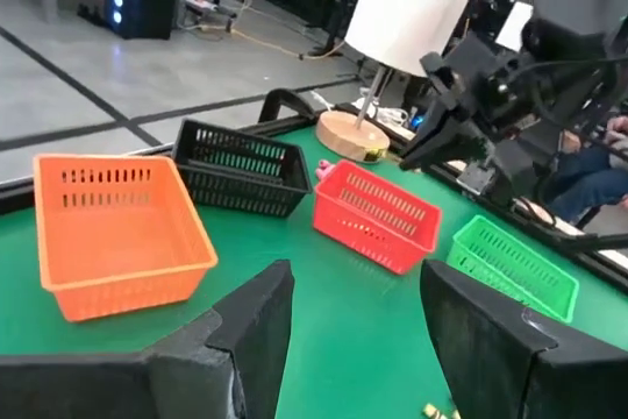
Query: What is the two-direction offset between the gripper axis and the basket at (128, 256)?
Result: left: 7.2 inches and down: 3.8 inches
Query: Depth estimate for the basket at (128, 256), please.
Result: around 13.2 inches
